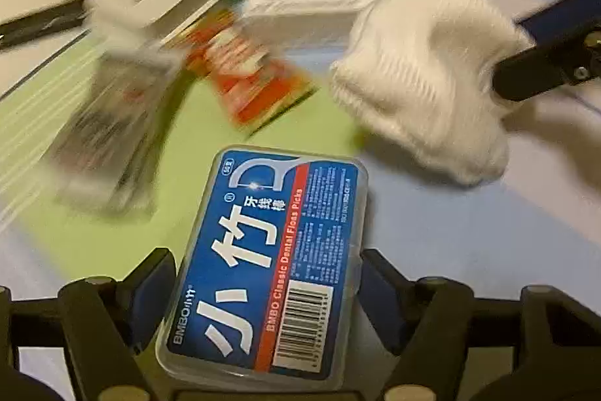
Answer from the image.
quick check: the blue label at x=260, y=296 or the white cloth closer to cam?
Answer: the blue label
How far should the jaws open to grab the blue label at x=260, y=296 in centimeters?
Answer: 4.6 centimetres
